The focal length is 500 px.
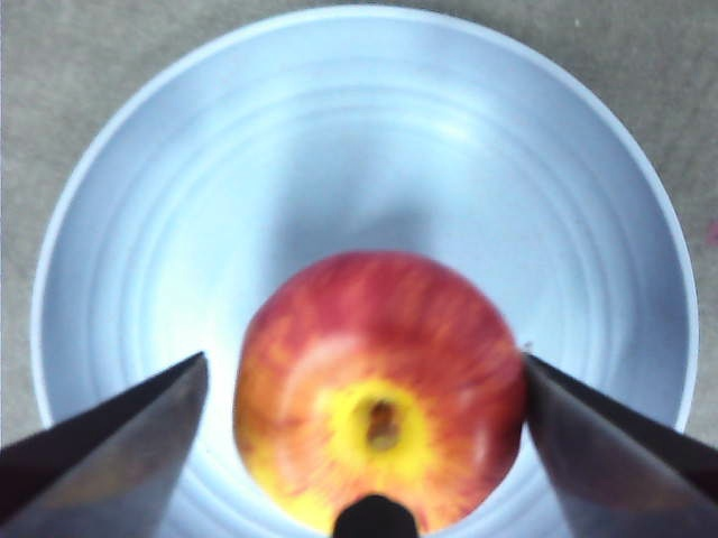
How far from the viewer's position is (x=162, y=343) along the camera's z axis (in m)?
0.174

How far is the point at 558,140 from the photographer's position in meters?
0.169

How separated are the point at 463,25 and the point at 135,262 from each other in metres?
0.127

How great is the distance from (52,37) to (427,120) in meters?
0.133

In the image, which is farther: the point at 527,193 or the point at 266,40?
the point at 527,193

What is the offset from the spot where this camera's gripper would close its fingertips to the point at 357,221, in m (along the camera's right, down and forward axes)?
(-0.004, -0.042, 0.045)

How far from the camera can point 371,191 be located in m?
0.178

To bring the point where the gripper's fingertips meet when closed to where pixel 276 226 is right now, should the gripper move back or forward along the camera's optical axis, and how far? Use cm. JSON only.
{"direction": "forward", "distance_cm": 4.3}

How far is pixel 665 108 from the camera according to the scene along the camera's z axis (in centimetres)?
17.7

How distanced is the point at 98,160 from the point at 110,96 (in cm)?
3.7

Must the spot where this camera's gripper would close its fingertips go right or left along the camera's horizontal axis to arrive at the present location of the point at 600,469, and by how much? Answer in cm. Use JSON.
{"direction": "right", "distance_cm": 4.5}

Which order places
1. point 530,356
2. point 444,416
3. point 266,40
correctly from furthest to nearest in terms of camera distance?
point 266,40 > point 530,356 > point 444,416

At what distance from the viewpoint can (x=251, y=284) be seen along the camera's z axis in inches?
6.96

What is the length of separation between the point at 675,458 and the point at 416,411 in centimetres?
4.7

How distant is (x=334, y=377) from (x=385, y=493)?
0.088 feet

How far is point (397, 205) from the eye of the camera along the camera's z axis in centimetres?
17.8

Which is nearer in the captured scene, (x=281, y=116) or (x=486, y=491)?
(x=486, y=491)

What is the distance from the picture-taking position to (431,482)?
109mm

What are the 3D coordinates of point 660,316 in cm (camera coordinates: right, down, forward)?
(9.4, 1.6, 16.3)

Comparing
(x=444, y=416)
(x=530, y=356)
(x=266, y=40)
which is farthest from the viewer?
(x=266, y=40)

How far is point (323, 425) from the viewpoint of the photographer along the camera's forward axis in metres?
0.107

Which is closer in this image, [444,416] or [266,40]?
[444,416]

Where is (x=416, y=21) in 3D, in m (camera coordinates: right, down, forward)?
(0.014, -0.073, 0.150)

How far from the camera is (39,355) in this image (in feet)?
0.498

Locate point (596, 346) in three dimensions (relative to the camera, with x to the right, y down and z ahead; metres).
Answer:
(0.079, 0.028, 0.176)

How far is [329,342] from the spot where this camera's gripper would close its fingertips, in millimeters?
29

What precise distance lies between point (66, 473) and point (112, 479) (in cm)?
1.3
